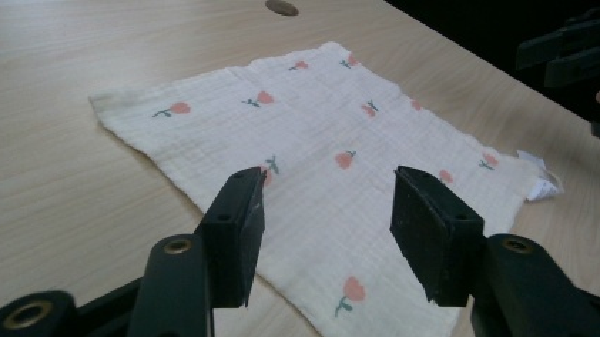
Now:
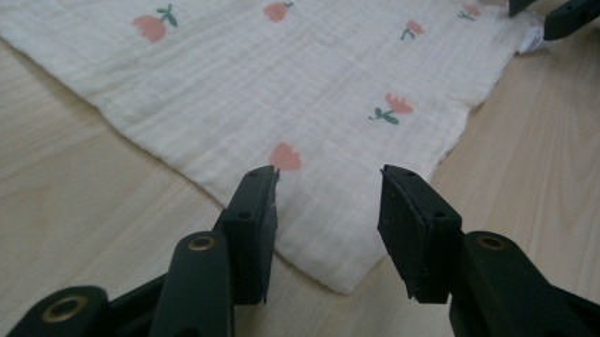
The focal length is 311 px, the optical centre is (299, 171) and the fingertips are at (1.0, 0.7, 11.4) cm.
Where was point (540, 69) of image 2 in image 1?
[548, 210]
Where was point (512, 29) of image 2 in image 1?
[522, 179]
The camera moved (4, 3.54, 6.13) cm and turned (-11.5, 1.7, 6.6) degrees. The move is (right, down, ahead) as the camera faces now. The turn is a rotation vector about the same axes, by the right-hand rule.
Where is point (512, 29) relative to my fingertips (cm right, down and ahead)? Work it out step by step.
Match in image 1: (522, 179)
Lens distortion: small
Corrected for the turn = (522, 179) rotated by (11.5, -1.7, -6.6) degrees = (509, 91)
Disparity in y = 91 - 29 = 62 px
Pixels from centre = 91 - 171 = -80 px
Depth = (focal length * move down - pixels from centre * move ahead) / disparity = (311 * 3.54 - (-80) * 6.13) / 62 = (1100.94 - (-490.4)) / 62 = 1591.34 / 62 = 25.7 cm
Right of the camera ≈ 17.9 cm
Down from the camera ≈ -11.9 cm
From the fingertips = (right, down, depth) - fingertips = (17.9, -11.9, 25.7) - (1.0, 0.7, 11.4) = (16.9, -12.6, 14.3) cm
Is that point where the fingertips would close? no
